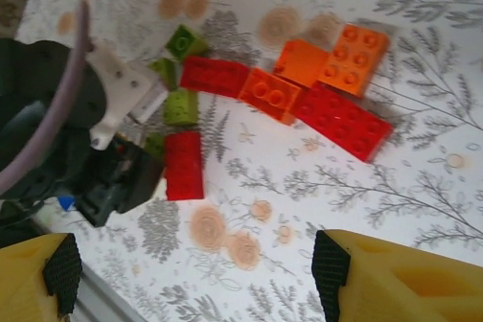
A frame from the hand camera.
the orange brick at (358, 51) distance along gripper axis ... 194 mm
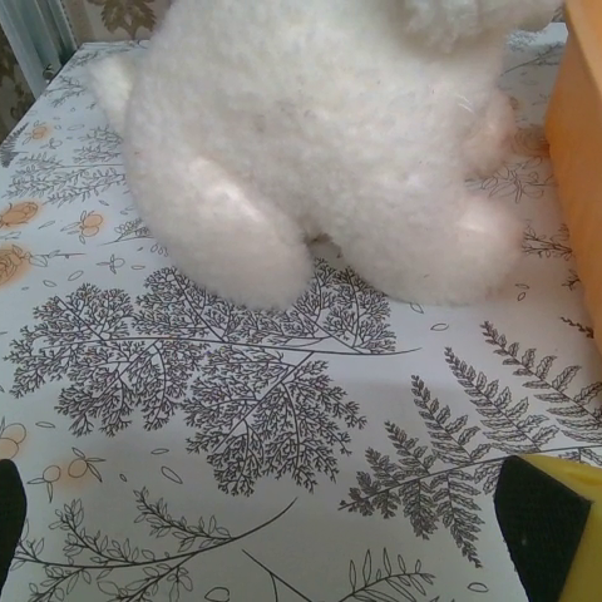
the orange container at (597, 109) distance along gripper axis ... 106 mm
